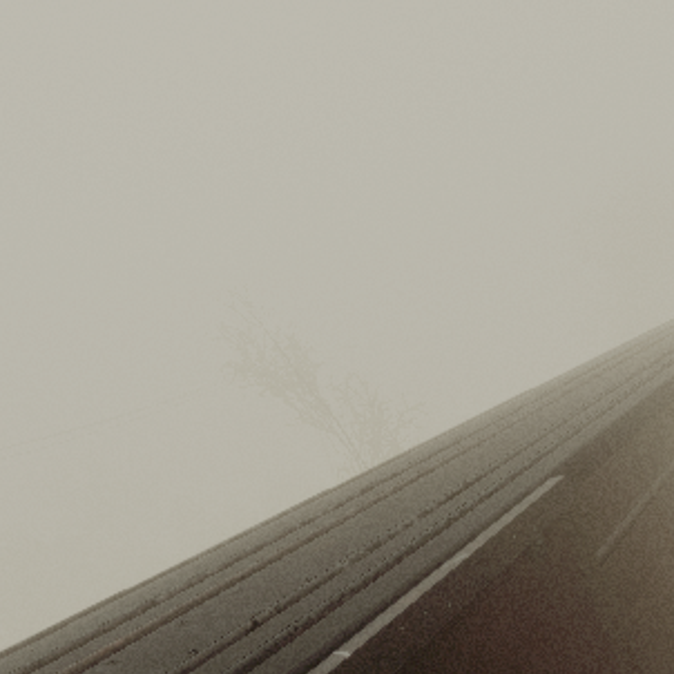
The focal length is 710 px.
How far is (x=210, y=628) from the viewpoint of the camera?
3258 mm

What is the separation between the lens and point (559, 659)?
3861mm

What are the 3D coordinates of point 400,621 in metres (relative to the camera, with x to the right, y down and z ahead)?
(0.26, 1.05, 2.91)

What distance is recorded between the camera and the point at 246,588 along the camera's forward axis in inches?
145

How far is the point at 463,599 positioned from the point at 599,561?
5.51 feet

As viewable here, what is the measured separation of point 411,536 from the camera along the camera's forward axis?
12.6ft

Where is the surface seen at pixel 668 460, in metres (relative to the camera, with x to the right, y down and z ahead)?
(2.85, 1.02, 6.11)

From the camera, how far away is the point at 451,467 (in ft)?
17.0

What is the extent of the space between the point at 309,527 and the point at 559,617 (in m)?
1.49

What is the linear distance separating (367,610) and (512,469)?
2.00 meters

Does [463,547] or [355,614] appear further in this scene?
[463,547]

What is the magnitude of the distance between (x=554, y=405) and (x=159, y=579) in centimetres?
384

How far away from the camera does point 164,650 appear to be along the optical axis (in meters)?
3.14

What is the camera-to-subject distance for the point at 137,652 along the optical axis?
3205 mm

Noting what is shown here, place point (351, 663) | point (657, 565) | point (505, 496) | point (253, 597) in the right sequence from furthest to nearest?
point (657, 565), point (505, 496), point (253, 597), point (351, 663)

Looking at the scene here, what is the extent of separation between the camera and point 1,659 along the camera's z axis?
4.02 m

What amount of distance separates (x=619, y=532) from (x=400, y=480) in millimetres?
1490

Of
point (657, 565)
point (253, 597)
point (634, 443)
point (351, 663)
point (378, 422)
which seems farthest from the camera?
point (378, 422)

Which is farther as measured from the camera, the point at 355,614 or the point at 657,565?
the point at 657,565

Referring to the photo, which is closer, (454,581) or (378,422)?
(454,581)
